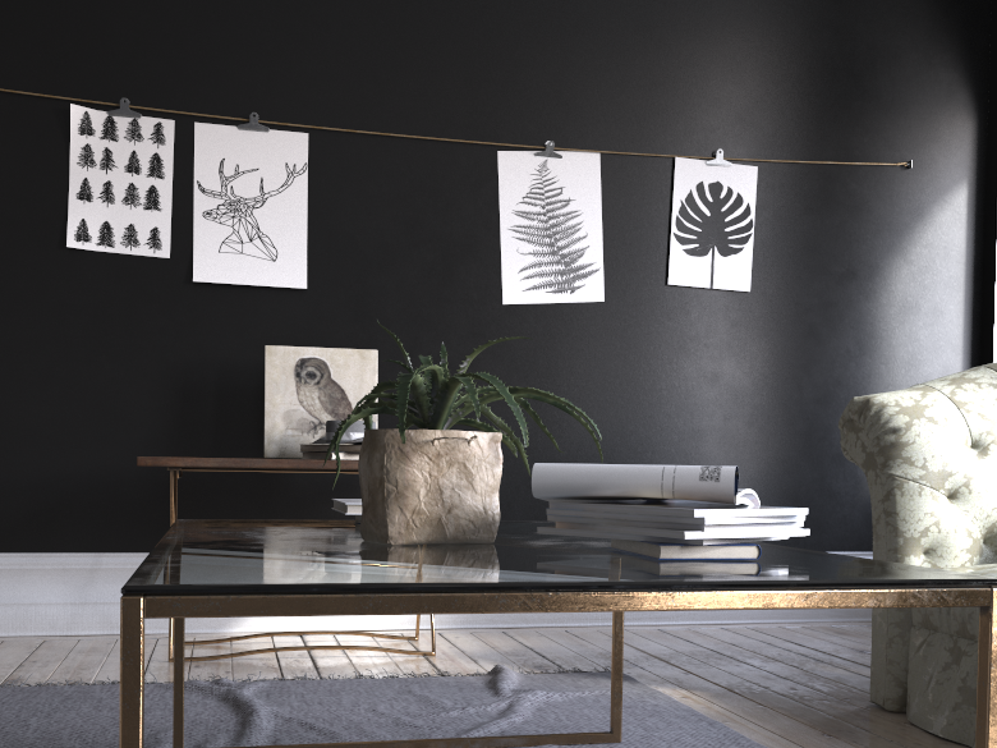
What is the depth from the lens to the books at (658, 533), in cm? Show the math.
Edge pixels: (539, 532), (808, 535)
Actual size parallel to the image plane ≈ 43.8 cm
Size in pixels = sqrt((808 - 539)^2 + (535 - 532)^2) = 269 px
Focal length ≈ 1130 px
Depth = focal length * actual size / size in pixels = 1130 * 43.8 / 269 = 184.0 cm
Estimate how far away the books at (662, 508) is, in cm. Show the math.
Edge pixels: (547, 508), (809, 513)
Actual size parallel to the image plane ≈ 41.2 cm
Size in pixels = sqrt((809 - 547)^2 + (513 - 508)^2) = 262 px
Depth = focal length * actual size / size in pixels = 1130 * 41.2 / 262 = 177.7 cm
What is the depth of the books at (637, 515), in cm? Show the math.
Edge pixels: (547, 510), (804, 517)
Actual size parallel to the image plane ≈ 40.9 cm
Size in pixels = sqrt((804 - 547)^2 + (517 - 510)^2) = 257 px
Depth = focal length * actual size / size in pixels = 1130 * 40.9 / 257 = 179.8 cm
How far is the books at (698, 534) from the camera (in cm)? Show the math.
Edge pixels: (558, 528), (810, 531)
Actual size parallel to the image plane ≈ 40.0 cm
Size in pixels = sqrt((810 - 558)^2 + (531 - 528)^2) = 252 px
Depth = focal length * actual size / size in pixels = 1130 * 40.0 / 252 = 179.4 cm
